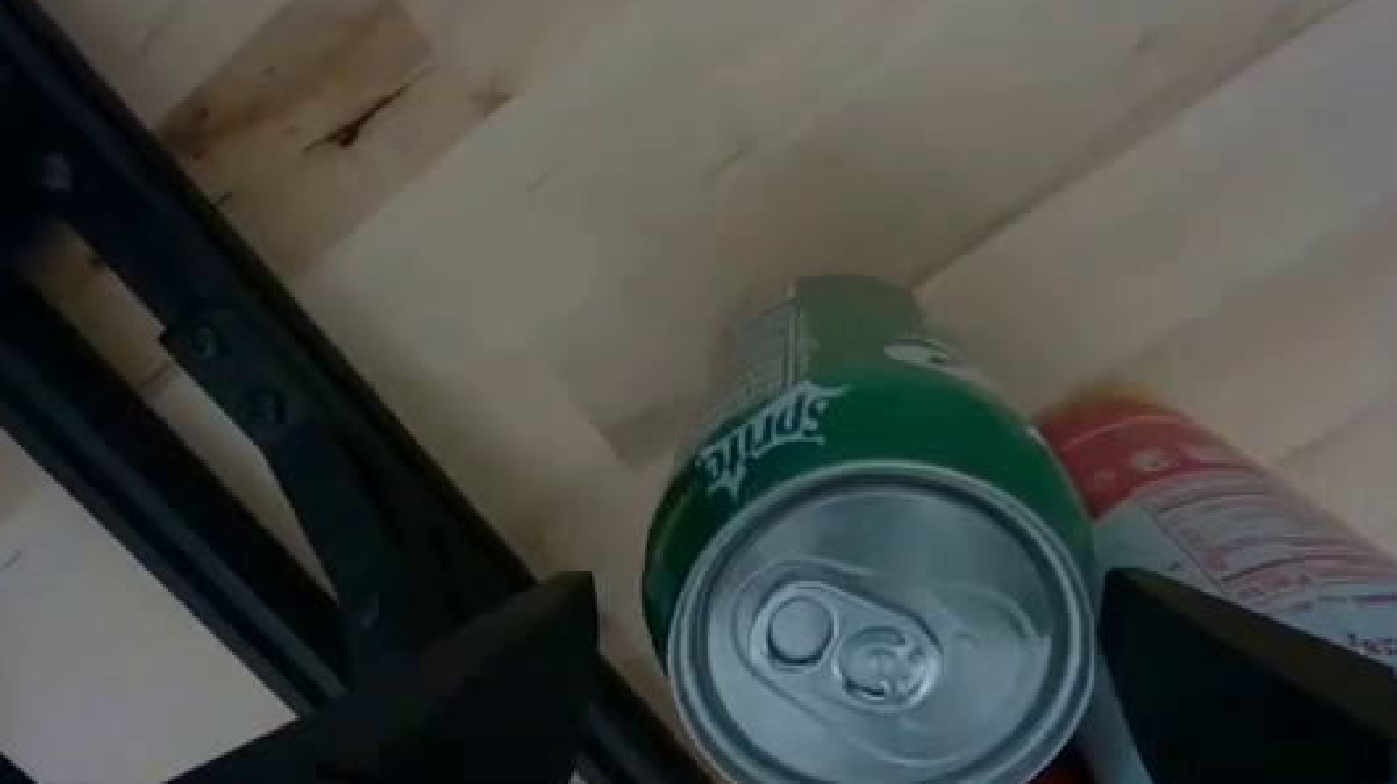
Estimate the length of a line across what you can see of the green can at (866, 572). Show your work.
True size ≈ 6.2 cm
Endpoints: (693, 735), (1026, 424)
Apparent size = √((1026 − 693)² + (735 − 424)²) = 456 px
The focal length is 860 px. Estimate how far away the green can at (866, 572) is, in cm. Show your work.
Depth = focal length × true size ÷ apparent size = 860 × 6.2 ÷ 456 = 11.7 cm
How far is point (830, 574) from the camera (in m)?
0.108
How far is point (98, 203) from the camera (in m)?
0.189
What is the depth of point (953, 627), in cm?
11.1
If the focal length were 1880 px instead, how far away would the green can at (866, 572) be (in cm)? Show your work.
Depth = focal length × true size ÷ apparent size = 1880 × 6.2 ÷ 456 = 25.6 cm
